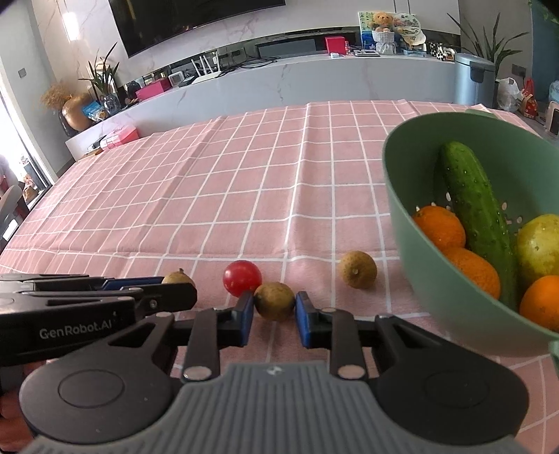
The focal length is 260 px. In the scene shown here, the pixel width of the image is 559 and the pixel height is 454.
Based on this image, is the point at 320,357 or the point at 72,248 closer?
the point at 320,357

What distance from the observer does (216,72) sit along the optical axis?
1455 millimetres

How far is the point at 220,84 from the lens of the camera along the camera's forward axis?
1.389m

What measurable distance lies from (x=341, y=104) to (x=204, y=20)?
4.894 ft

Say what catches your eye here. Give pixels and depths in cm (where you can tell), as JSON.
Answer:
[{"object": "teddy bear", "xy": [382, 19]}, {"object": "cucumber", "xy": [475, 213], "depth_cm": 13.1}, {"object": "yellow-green fruit", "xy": [539, 244]}, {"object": "green colander bowl", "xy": [419, 279], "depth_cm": 11.0}, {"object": "grey counter", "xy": [314, 80], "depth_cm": 131.3}]

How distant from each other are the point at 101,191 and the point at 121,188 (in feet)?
0.188

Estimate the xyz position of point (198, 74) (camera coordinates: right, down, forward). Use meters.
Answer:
(-0.529, -1.111, 1.498)

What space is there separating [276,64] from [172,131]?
1.168 m

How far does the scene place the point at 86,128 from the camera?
170.3 cm

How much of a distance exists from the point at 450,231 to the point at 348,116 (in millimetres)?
285

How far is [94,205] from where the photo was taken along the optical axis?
1.133ft

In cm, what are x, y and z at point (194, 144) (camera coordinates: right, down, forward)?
(-13.2, -14.8, 39.4)

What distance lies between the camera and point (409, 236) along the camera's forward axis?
0.331 feet

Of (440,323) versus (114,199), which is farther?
(114,199)

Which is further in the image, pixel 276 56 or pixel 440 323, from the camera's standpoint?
pixel 276 56

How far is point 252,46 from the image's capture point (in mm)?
1391

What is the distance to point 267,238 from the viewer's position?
0.216 meters

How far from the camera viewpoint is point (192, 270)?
208 mm
